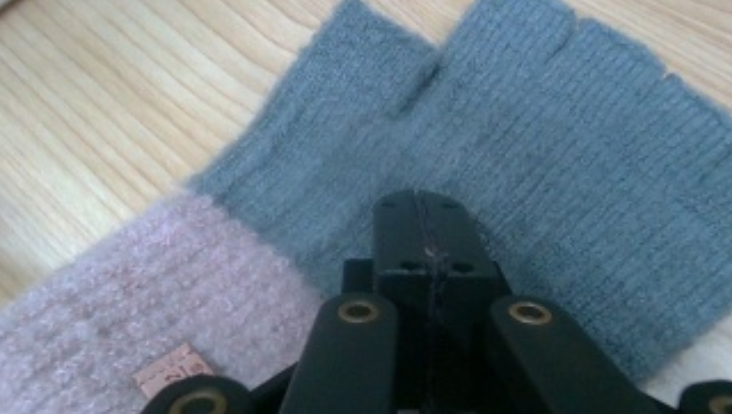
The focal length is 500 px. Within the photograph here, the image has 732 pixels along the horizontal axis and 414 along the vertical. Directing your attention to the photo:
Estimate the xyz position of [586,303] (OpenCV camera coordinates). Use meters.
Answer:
(0.043, 0.019, 0.096)

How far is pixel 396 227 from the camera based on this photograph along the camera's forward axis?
89 millimetres

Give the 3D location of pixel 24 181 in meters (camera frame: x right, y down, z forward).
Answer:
(-0.096, -0.007, 0.138)

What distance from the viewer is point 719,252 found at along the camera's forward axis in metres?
0.093

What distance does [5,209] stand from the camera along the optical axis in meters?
0.136

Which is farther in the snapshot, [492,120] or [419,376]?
[492,120]

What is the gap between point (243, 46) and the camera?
151 millimetres

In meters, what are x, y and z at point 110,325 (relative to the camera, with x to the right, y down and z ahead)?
(-0.055, 0.026, 0.106)

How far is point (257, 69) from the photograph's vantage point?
147 mm

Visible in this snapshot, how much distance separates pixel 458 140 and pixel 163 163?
0.081m

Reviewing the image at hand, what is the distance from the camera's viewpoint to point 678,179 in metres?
0.098

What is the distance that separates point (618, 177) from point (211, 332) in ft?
0.286

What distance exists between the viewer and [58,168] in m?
0.139

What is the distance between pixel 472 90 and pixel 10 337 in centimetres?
12.9

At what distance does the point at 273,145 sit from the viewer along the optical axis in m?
0.133

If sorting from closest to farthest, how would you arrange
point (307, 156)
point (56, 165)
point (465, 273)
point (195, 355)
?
1. point (465, 273)
2. point (195, 355)
3. point (307, 156)
4. point (56, 165)

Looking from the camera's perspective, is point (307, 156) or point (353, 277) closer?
point (353, 277)

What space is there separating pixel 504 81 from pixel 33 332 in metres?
0.131

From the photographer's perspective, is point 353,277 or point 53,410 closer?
point 353,277

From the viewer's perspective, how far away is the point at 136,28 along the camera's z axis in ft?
0.510

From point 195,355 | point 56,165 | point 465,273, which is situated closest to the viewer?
point 465,273

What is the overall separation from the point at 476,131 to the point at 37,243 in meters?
0.117

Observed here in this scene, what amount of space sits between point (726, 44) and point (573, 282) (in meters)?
0.098
